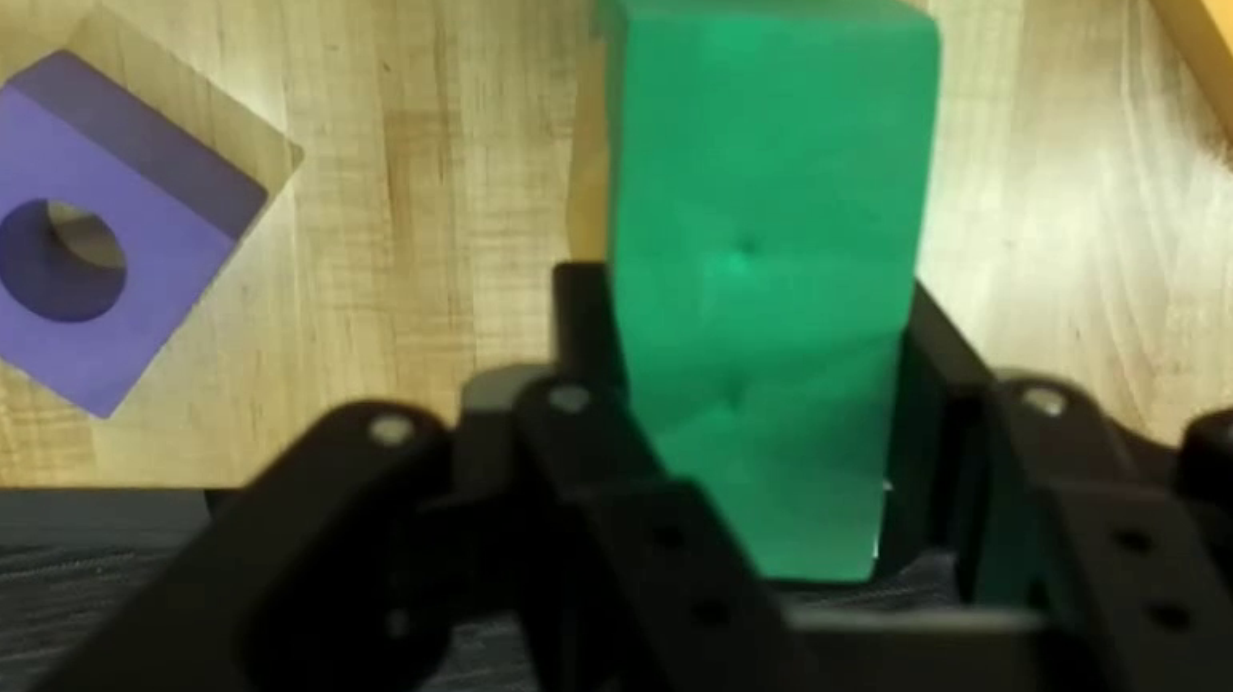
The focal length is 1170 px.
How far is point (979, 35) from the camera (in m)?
0.331
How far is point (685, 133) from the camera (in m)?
0.143
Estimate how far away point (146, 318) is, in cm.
33.8
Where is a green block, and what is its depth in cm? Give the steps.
Location: (770, 71)
Edge pixels: (611, 274), (912, 283)
Span in the image = sqrt((912 - 611)**2 + (283 - 274)**2) = 301 px
Actual span ~ 3.7 cm
Distance = focal length * actual span / span in the image = 1170 * 3.7 / 301 = 14.4 cm
